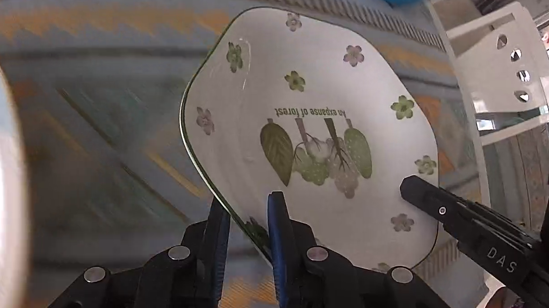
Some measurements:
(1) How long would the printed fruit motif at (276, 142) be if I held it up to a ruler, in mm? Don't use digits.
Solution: thirty-five millimetres
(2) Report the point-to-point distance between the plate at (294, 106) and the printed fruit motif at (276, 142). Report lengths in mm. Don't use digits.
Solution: thirty-one millimetres
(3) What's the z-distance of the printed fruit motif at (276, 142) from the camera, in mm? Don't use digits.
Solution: one hundred sixty-two millimetres
